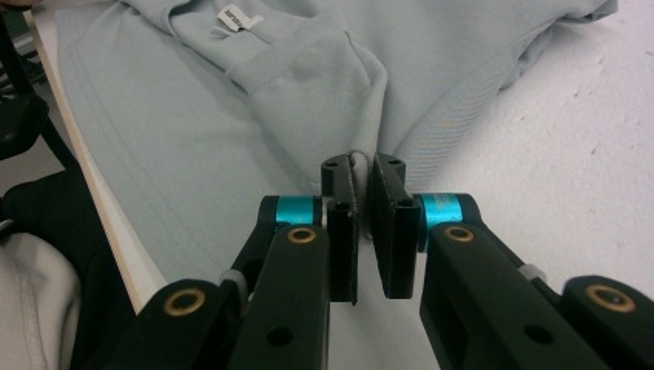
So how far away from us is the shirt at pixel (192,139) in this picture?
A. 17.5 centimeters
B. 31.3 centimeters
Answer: A.
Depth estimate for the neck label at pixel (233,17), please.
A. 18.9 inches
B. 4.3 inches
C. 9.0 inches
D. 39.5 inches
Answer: C.
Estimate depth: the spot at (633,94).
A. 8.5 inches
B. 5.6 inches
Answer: B.
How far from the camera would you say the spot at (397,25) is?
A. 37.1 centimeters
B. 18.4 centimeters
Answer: B.
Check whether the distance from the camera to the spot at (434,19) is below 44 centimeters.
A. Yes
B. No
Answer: A.
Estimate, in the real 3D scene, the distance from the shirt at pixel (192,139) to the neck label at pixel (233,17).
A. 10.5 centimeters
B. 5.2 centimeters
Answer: A.
